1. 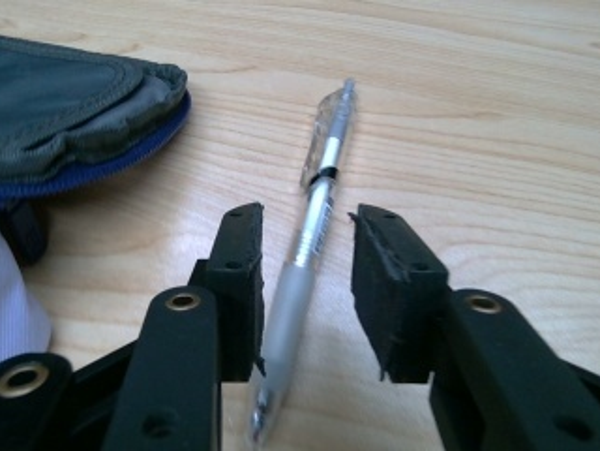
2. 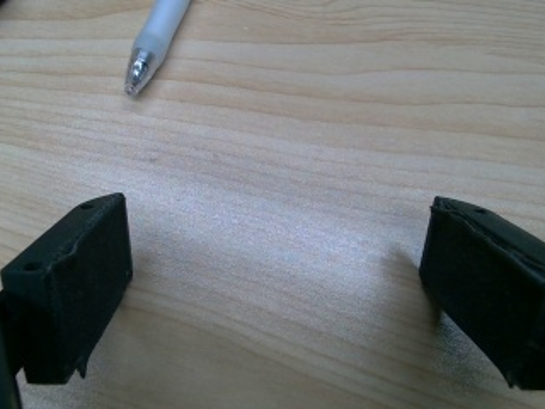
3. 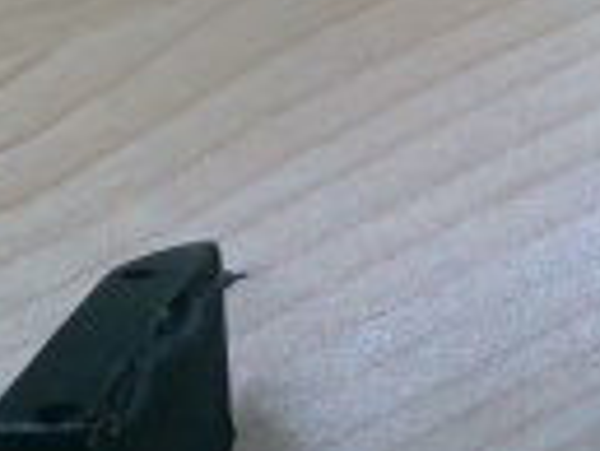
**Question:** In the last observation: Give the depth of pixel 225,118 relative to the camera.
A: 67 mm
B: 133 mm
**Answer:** B

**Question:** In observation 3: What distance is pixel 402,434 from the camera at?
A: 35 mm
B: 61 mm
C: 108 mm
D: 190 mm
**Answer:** C

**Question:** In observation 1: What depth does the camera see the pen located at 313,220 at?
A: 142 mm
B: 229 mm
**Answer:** A

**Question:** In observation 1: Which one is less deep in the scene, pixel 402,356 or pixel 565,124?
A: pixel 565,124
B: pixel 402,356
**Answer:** B

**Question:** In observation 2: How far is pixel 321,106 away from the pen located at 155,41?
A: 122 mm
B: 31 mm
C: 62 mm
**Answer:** C

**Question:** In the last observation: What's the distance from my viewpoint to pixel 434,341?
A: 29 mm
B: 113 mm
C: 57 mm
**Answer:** B

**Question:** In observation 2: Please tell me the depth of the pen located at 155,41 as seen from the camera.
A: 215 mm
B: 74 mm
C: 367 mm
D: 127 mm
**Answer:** D

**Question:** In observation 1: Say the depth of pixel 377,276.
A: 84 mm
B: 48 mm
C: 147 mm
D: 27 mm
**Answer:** A

